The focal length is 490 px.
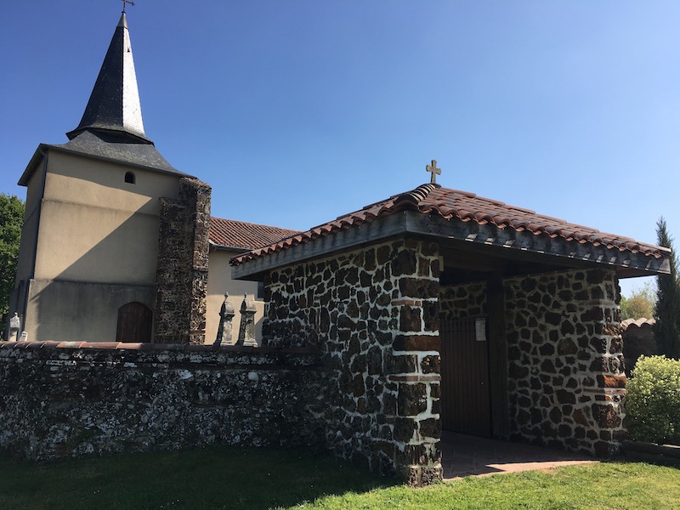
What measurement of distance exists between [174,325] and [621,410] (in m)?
13.8

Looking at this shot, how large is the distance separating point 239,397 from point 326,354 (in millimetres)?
1435

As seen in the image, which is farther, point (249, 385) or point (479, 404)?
point (479, 404)

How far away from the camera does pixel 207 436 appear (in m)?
6.97

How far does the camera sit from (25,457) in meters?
6.69

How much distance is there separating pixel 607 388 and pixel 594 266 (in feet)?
6.18

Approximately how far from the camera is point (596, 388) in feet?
24.8

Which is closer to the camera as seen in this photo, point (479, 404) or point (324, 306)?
point (324, 306)

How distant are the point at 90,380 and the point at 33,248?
10.8 metres

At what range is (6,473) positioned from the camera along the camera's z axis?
6301 millimetres

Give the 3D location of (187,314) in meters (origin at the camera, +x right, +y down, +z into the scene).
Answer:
(-5.31, 2.09, 16.97)

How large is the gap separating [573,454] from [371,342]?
3.94 metres

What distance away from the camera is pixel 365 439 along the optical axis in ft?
20.9

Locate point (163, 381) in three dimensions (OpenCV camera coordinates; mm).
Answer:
(-2503, 1791, 6918)

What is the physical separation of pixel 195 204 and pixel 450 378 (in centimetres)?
1182

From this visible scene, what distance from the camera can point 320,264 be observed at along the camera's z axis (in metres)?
7.82

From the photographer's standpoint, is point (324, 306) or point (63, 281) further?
point (63, 281)

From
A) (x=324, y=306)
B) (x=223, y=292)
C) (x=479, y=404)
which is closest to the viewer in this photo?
(x=324, y=306)

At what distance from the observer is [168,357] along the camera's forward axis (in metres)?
6.98

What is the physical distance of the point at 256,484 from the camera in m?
5.61

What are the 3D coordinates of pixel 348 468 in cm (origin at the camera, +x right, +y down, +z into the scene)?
(10, 274, 625)

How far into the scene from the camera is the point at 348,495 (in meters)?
5.20

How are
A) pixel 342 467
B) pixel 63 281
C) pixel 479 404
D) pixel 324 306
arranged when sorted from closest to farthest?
pixel 342 467, pixel 324 306, pixel 479 404, pixel 63 281
